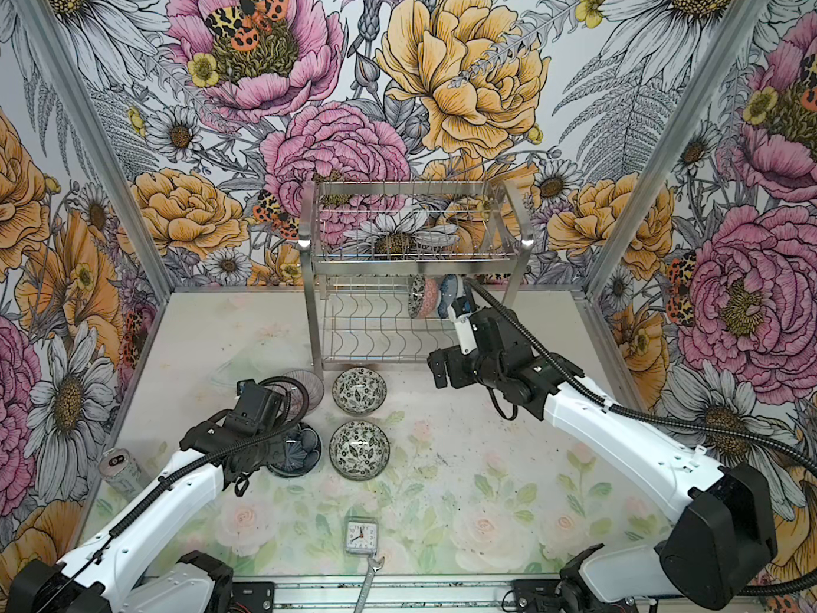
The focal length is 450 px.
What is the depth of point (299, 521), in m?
0.844
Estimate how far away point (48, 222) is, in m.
0.799
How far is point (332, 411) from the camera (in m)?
0.982
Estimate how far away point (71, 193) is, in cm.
86.1
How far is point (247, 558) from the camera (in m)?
0.803
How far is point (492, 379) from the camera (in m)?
0.660
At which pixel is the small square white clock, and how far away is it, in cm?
(362, 531), 81.3 cm
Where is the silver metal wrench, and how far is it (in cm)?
(373, 567), 79.0 cm
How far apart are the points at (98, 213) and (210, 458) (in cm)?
69.1
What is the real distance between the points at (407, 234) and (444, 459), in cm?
55.7
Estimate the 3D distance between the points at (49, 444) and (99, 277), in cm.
35.2
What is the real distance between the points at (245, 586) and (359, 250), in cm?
78.6
